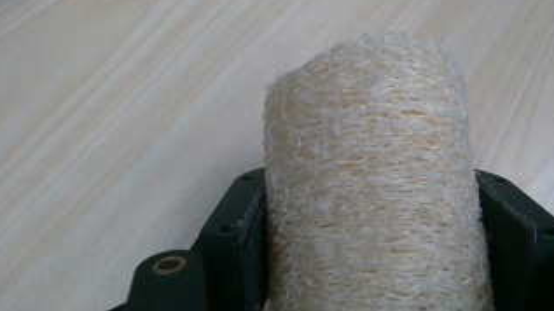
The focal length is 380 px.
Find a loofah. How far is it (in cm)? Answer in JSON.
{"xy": [383, 297], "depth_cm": 6.3}
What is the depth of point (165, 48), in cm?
15.1
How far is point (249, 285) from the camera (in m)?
0.07
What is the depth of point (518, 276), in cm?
7.2
